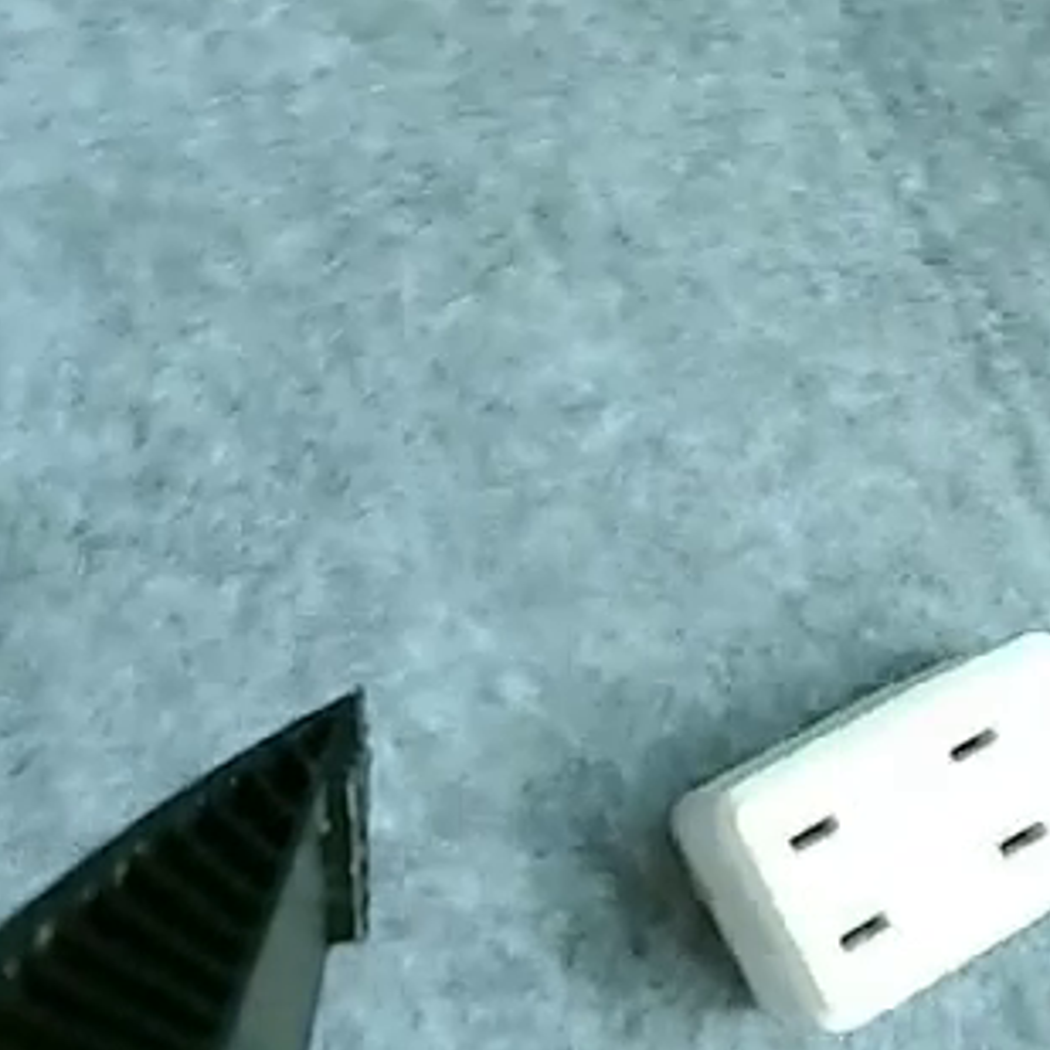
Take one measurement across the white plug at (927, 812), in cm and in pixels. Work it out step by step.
Actual size ≈ 3.0 cm
Opposite edges: (868, 702), (998, 944)
Apparent size = √((998 − 868)² + (944 − 702)²) = 275 px
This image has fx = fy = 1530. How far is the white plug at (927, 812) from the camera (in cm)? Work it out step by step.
Distance = focal length × actual size ÷ apparent size = 1530 × 3.0 ÷ 275 = 16.7 cm
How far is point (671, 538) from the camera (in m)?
0.198
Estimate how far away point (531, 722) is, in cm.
19.1
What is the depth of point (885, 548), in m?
0.201
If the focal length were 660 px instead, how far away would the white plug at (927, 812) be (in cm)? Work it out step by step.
Distance = focal length × actual size ÷ apparent size = 660 × 3.0 ÷ 275 = 7.2 cm
